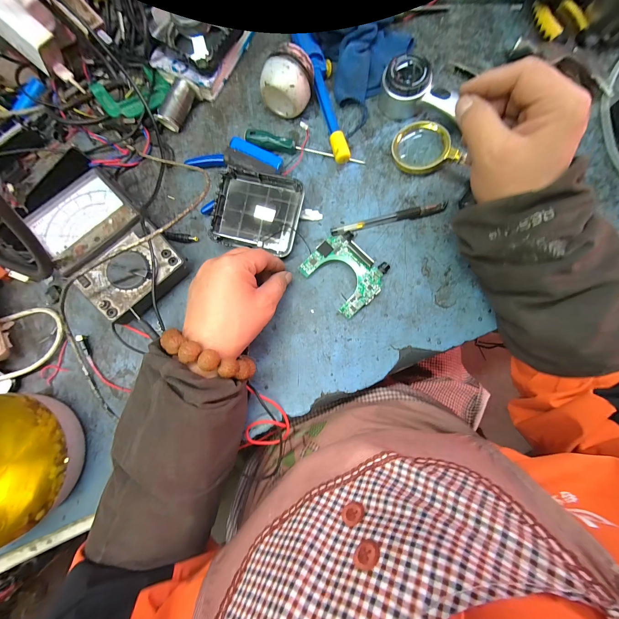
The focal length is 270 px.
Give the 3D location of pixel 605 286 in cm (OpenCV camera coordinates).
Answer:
(25.4, -2.0, 22.9)

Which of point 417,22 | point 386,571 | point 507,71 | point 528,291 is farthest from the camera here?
point 417,22

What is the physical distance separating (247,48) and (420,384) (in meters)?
0.611

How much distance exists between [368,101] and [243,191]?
21.6 centimetres

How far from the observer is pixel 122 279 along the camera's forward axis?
307mm

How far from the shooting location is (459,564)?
137 millimetres

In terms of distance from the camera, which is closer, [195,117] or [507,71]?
[507,71]

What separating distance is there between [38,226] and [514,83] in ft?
1.645

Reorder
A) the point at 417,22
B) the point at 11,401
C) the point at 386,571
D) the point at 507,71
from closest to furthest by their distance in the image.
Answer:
1. the point at 386,571
2. the point at 507,71
3. the point at 11,401
4. the point at 417,22

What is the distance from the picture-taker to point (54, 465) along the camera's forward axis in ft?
0.920

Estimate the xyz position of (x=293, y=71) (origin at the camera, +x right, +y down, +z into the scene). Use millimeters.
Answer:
(-19, -282, 315)

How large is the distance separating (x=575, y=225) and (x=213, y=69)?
0.453 metres

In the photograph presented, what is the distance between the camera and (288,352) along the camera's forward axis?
0.327 metres

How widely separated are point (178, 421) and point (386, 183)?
356mm

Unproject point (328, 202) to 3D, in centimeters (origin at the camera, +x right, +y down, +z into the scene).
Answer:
(2.6, -14.1, 35.0)

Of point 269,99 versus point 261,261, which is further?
point 269,99

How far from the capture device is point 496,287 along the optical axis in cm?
27.6

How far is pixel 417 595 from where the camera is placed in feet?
0.433

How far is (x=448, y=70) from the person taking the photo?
1.193ft

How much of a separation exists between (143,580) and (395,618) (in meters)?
0.218

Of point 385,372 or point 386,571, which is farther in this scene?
point 385,372

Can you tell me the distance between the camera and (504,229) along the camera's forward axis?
0.784ft

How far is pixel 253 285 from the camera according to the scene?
0.863 feet
